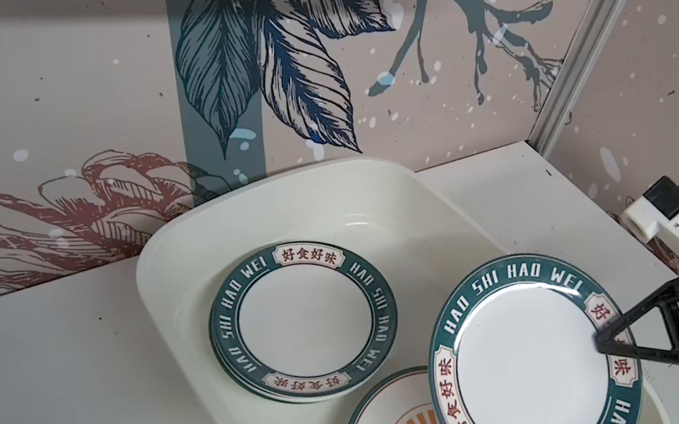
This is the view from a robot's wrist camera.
how far away is the point at (474, 32) from the camera in this shot
Give it in millimetres. No need to be exact. Answer: 642
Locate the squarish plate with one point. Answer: squarish plate not visible
How far away does the held plate sit from the point where this was shot? Give it in millimetres. No need to be exact. Answer: 347
The point at (446, 358) vs the teal-rimmed plate near (302, 329): is the first one nearer the camera? Answer: yes
I want to know how far the point at (636, 164) is from the camera. Give it in millimetres. No need to be exact. Answer: 721
Does this frame include the plastic bin? Answer: yes
